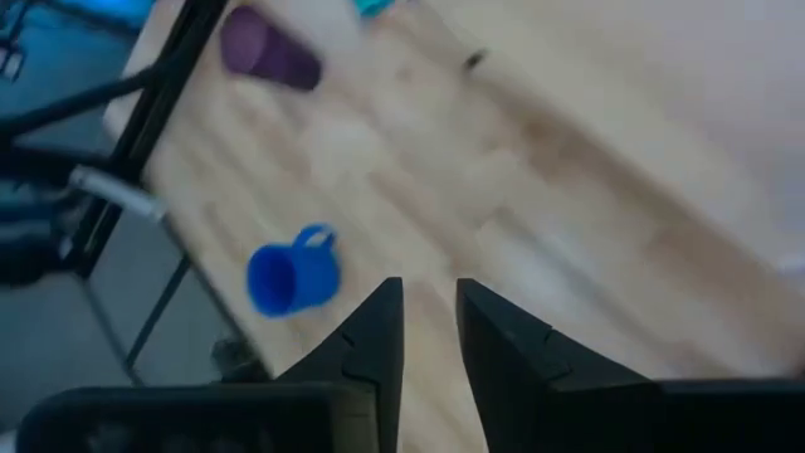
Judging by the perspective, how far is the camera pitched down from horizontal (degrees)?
62
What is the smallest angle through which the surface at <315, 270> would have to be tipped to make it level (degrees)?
86
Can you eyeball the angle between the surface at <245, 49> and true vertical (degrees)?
72
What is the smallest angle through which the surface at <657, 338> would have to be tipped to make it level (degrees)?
0
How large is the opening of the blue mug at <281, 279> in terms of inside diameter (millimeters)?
79
